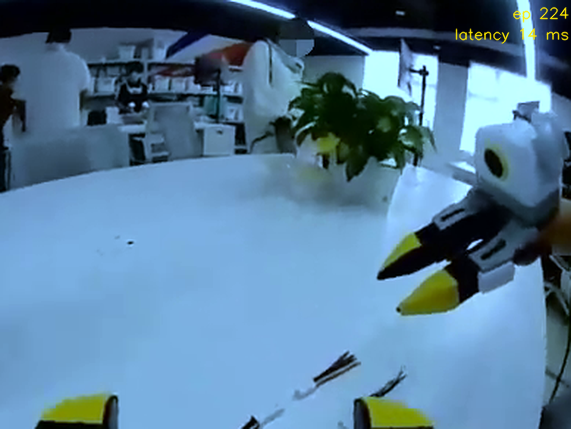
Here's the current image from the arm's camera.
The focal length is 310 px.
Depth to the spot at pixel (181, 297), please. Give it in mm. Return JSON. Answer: {"result_mm": 341}
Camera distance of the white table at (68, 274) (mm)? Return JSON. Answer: {"result_mm": 343}
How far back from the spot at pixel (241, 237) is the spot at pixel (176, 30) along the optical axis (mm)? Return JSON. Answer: {"result_mm": 4357}
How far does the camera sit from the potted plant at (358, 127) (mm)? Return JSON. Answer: {"result_mm": 712}
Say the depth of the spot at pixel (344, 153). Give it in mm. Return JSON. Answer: {"result_mm": 709}
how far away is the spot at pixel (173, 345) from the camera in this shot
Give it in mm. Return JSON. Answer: {"result_mm": 264}
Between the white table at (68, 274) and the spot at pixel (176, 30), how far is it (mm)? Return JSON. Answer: {"result_mm": 6047}
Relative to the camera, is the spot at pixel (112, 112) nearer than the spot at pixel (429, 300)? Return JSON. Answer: {"result": false}
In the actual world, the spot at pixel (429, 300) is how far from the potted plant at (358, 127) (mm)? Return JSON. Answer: {"result_mm": 576}
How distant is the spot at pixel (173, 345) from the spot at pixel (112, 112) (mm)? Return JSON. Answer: {"result_mm": 5763}
